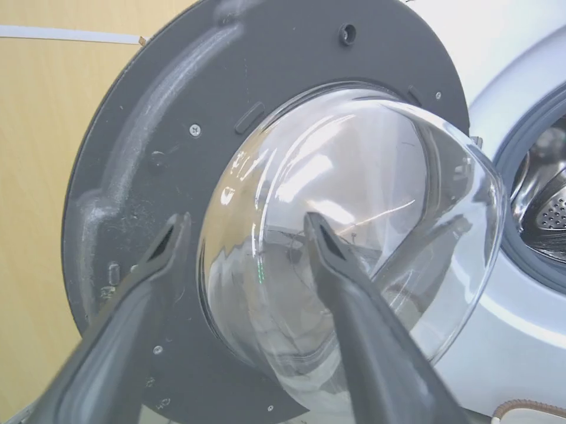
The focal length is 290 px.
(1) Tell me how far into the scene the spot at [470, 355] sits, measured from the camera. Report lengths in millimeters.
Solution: Roughly 537 mm.
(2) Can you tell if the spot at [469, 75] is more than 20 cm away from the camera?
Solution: Yep.
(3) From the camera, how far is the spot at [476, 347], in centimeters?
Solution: Roughly 52.7 cm.
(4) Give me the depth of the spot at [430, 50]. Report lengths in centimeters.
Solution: Roughly 27.6 cm.
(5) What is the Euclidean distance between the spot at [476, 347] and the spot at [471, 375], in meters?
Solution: Roughly 0.067 m.
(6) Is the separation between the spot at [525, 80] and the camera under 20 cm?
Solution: Nope.
